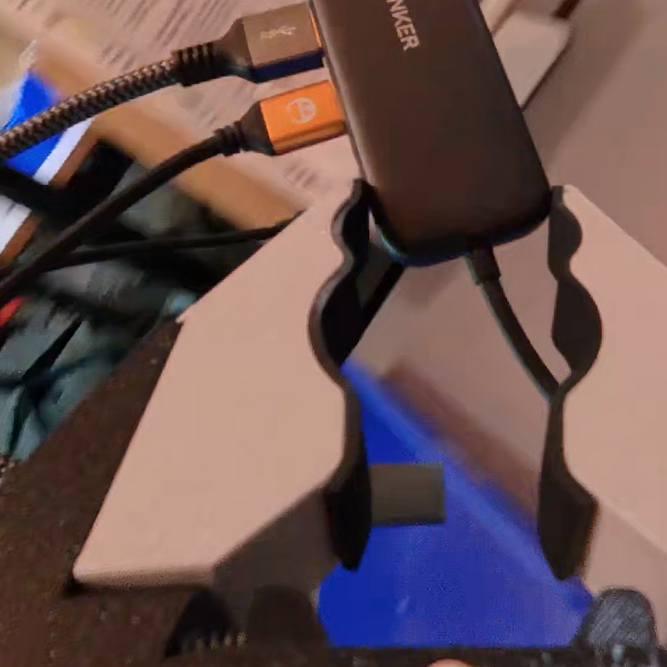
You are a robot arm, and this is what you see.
**The spot at pixel (302, 177) is how far from the spot at pixel (64, 209) in mm? Answer in JSON.**
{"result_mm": 451}

**Range to the spot at pixel (302, 177) in mm? Answer in JSON.**
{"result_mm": 437}

**Distance from camera: which is greater, the spot at pixel (7, 81) or the spot at pixel (489, 141)? Answer in JSON.**
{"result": "spot at pixel (7, 81)"}

**which one closer to camera, the spot at pixel (122, 292) or the spot at pixel (64, 209)? Answer in JSON.**
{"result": "spot at pixel (64, 209)"}

**Where along the depth axis is the spot at pixel (243, 419), counting from the camera in mm? Answer in JSON.**
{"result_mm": 84}

**What's the camera's distance to the spot at pixel (222, 470) in mm? Answer in JSON.**
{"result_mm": 79}

